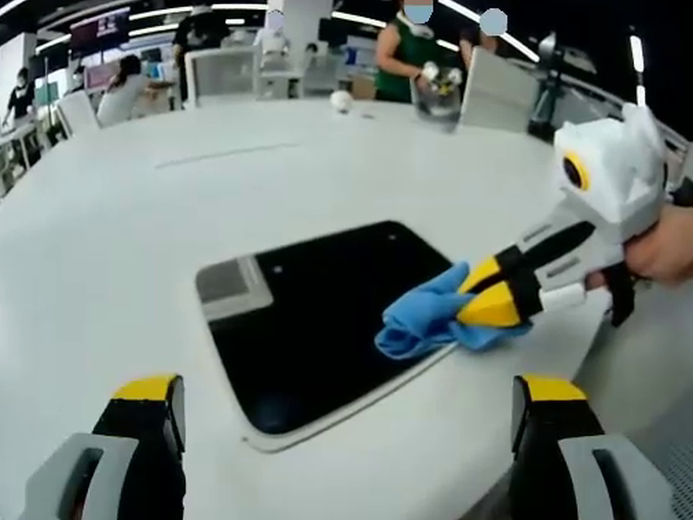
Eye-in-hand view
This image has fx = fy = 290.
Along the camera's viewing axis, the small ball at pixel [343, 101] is 942 millimetres out.
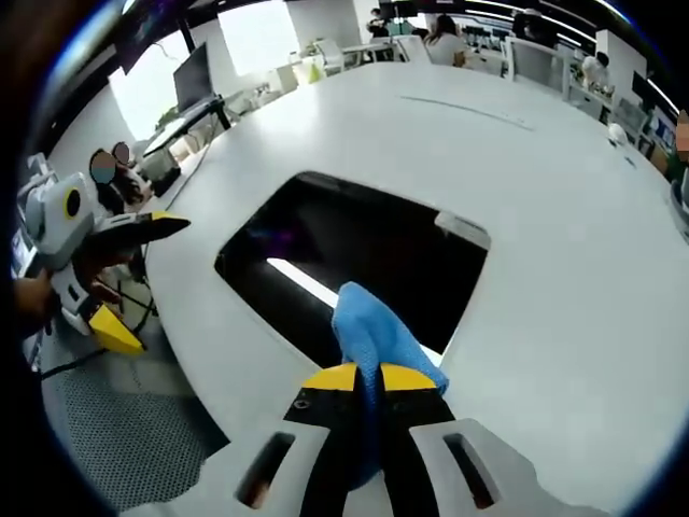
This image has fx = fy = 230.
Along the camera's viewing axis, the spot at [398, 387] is 81 millimetres out.
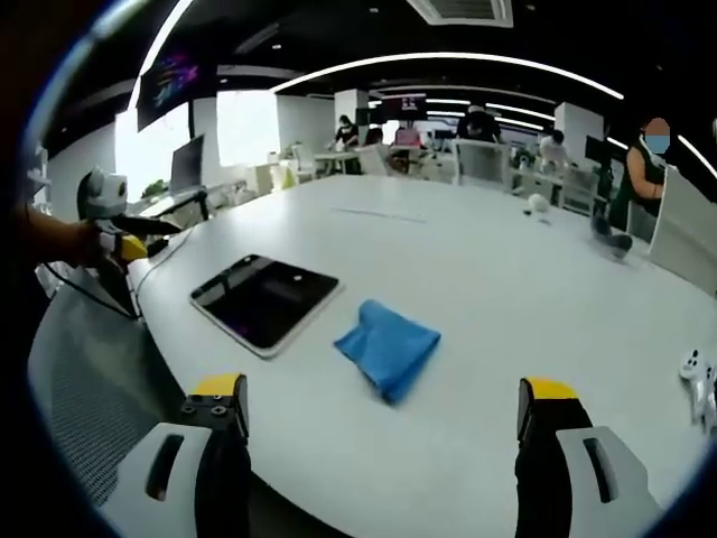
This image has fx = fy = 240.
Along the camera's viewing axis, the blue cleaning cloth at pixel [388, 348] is 225 millimetres out.
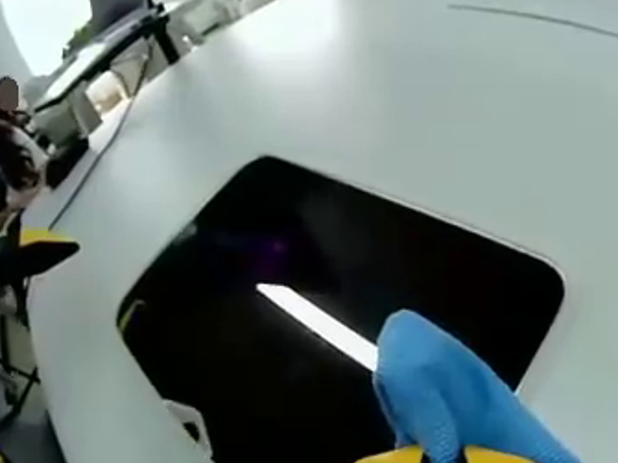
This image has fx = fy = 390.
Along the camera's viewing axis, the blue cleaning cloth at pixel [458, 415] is 101 millimetres out.
